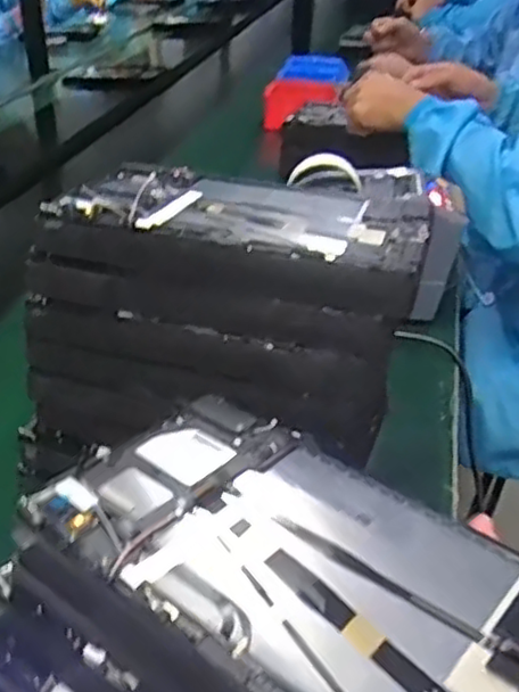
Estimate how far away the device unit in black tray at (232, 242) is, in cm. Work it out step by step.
Edge pixels: (41, 205), (420, 272)
Real size ~ 25.9 cm
Size in pixels = sqrt((420 - 41)**2 + (272 - 205)**2) = 385 px
Focal length ~ 720 px
Distance from the camera = focal length * real size / size in pixels = 720 * 25.9 / 385 = 48.4 cm
